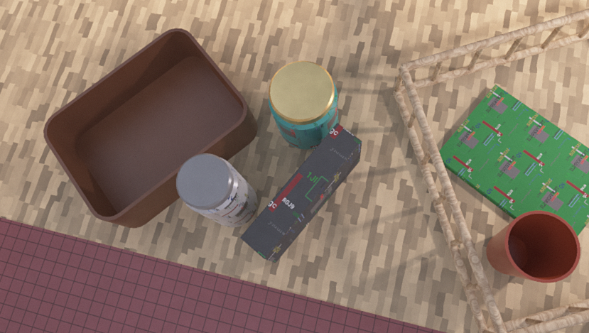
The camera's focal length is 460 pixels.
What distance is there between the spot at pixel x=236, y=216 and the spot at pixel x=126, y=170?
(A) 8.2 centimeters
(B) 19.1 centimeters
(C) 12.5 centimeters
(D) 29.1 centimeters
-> B
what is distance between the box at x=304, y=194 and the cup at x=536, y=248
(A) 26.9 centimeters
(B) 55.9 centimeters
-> A
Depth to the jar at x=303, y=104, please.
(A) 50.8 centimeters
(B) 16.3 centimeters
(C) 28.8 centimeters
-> A
